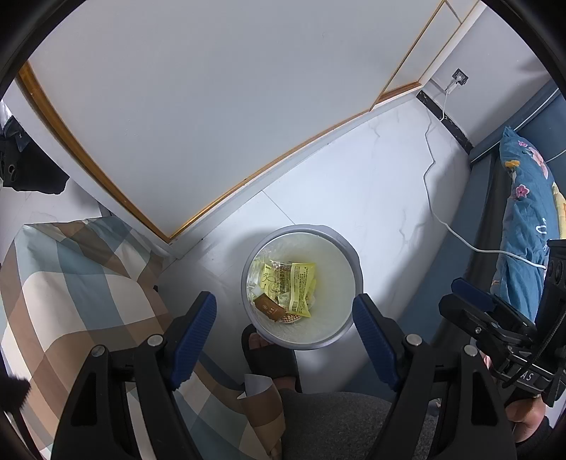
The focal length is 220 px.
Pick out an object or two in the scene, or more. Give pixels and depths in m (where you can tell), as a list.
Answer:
- brown packet (269,309)
- white cable (428,196)
- black slipper (272,357): 0.460 m
- checked blanket (71,283)
- round grey trash bin (345,248): 0.368 m

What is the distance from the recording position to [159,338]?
69mm

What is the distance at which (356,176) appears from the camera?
657 millimetres

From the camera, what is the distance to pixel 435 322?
37.9 cm

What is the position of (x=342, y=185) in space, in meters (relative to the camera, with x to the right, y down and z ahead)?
(0.184, -0.170, 0.639)

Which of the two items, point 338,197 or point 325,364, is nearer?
point 325,364

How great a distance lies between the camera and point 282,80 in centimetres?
25.8

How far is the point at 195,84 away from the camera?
0.17 metres

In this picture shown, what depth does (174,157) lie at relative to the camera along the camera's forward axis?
24.7 centimetres

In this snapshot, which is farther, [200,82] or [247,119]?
[247,119]

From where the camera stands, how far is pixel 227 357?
481 millimetres

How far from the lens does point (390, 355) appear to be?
0.07 meters

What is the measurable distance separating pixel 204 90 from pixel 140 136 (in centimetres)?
8.6

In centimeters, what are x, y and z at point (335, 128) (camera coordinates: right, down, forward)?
(15.8, -33.6, 57.4)

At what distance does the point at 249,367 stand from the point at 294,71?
61.5cm

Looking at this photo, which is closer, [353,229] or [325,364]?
[325,364]

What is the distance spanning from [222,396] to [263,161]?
0.45 meters
